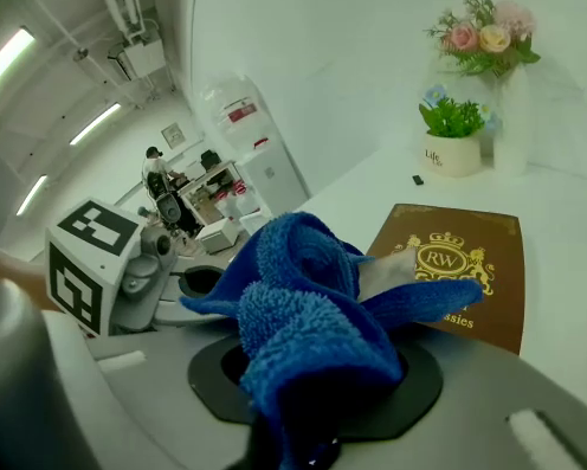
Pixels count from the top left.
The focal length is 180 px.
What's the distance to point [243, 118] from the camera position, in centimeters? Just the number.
88.4
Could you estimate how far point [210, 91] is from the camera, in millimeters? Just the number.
787
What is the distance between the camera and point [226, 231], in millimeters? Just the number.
1949
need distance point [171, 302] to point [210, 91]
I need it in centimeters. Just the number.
113.9
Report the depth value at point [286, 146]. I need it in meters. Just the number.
0.989
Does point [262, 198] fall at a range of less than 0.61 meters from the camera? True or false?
False.
